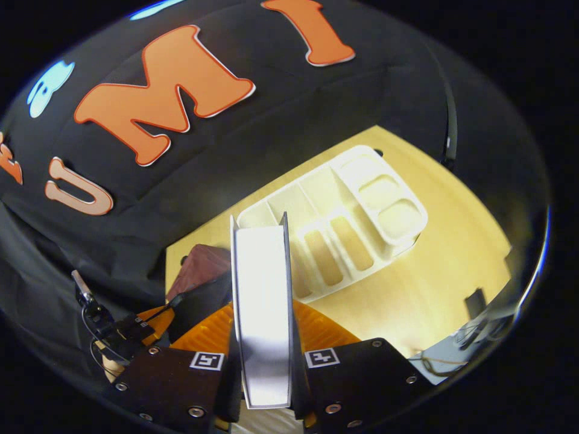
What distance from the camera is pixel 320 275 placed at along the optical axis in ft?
1.542

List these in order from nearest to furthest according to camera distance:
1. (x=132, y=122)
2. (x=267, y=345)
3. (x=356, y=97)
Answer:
(x=267, y=345) → (x=132, y=122) → (x=356, y=97)

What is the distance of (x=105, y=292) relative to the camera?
60.2 centimetres

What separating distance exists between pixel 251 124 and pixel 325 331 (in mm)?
494

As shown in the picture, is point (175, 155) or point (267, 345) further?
point (175, 155)

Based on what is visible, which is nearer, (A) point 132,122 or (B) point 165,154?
(A) point 132,122

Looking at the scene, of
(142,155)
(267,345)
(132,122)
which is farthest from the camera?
(142,155)

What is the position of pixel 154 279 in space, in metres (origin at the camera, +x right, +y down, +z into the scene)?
(-0.666, 0.365, 0.759)

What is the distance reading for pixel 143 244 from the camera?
65.0cm

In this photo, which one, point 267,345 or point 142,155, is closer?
point 267,345

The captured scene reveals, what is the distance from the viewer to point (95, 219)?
0.420 m

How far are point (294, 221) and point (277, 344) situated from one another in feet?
1.411

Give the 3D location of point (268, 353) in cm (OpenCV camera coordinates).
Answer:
(-0.8, 8.9, 8.6)

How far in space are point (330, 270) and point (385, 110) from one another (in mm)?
656

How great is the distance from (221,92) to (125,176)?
1.169ft

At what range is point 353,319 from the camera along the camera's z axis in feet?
1.233

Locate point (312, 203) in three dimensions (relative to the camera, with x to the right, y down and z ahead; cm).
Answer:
(5.7, -3.8, 47.8)

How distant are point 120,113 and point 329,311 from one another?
70.5cm

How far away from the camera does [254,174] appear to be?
0.607 metres

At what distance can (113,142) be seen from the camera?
0.917ft

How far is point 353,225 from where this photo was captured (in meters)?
0.511

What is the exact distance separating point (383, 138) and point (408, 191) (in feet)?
1.410

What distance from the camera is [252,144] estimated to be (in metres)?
0.496
